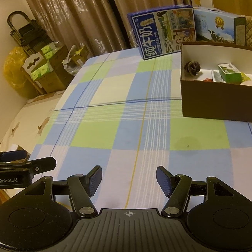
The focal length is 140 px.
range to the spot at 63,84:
1.290 metres
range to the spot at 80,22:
1.412 metres
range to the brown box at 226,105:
0.280 metres
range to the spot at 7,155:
0.196 metres
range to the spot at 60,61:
1.243 metres
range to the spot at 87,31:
1.500 metres
